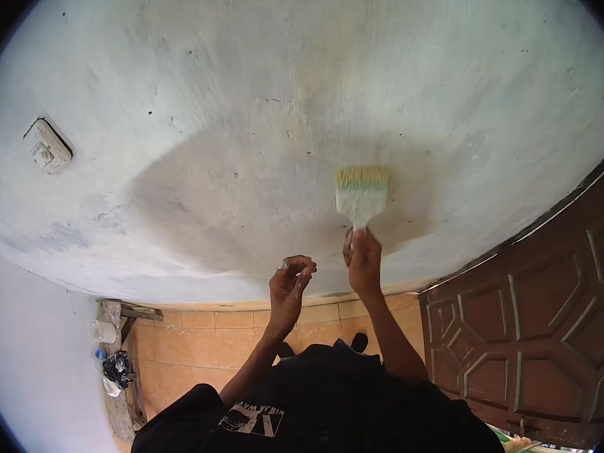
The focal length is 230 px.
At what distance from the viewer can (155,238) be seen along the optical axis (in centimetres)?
40.5

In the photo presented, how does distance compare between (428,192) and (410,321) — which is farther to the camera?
(410,321)

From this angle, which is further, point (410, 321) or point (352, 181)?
point (410, 321)

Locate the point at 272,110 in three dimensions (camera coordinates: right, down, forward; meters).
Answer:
(-0.028, -0.106, 0.194)

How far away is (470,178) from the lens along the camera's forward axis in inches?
11.95

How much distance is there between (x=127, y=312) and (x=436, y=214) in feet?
5.63

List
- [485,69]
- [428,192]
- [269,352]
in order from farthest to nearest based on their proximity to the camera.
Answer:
[269,352] > [428,192] > [485,69]

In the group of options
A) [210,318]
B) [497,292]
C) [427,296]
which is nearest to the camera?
[497,292]

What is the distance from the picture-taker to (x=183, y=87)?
0.498ft

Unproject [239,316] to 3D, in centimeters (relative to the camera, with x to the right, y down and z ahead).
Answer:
(-44.9, 63.5, 151.9)

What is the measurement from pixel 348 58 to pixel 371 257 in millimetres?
288

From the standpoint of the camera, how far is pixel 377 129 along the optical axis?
0.731ft

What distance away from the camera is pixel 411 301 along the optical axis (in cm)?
141.5

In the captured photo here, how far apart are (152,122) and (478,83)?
1.066 feet

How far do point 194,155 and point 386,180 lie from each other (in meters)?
0.24

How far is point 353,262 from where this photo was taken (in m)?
0.36

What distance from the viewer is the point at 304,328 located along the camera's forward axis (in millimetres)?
1442

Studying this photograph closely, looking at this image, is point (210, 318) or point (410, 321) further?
point (210, 318)

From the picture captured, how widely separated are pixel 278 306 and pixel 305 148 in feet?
0.86

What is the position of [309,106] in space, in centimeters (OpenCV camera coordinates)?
(0.6, -11.1, 19.5)

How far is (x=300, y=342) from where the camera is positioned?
142.2 cm

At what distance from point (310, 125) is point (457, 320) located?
1242 mm

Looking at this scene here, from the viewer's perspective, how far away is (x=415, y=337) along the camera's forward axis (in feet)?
4.43
